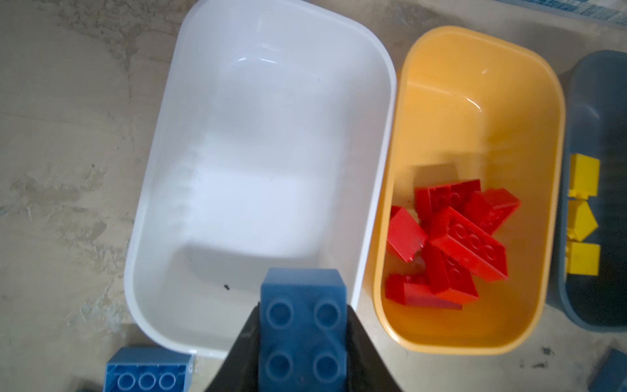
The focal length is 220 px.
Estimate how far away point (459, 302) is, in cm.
19.7
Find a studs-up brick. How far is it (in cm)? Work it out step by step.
Pixel: (456, 236)
Edges: (459, 263), (482, 230)
Apparent span = sqrt((482 - 459)^2 + (263 - 230)^2) = 40 px
Real span: about 3.8 cm
Depth = focal length * real span / apparent span = 220 * 3.8 / 40 = 20.9 cm
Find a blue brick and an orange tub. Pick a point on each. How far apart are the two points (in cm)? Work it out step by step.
Blue brick: pixel (303, 296), depth: about 7.8 cm
Orange tub: pixel (480, 123), depth: about 25.0 cm
Gap in the image plane: about 23.0 cm
Depth gap = 25.0 - 7.8 = 17.2 cm
Distance = sqrt(gap in the image plane^2 + depth gap^2) = sqrt(23.0^2 + 17.2^2) = 28.7 cm
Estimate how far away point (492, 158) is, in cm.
24.2
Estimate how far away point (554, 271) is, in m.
0.197
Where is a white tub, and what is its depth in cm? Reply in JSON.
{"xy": [264, 172], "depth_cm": 21.9}
